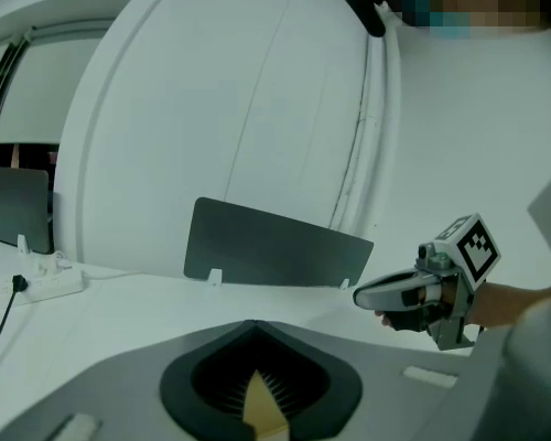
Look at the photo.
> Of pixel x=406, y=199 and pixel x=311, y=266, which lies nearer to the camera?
Pixel x=311, y=266.
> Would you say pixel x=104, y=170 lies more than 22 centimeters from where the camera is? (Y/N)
Y.
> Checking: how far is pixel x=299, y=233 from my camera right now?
Roughly 55.0 centimeters.
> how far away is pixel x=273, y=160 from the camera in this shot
Roughly 59.4 centimeters.
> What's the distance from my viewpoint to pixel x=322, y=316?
Roughly 47.0 centimeters.
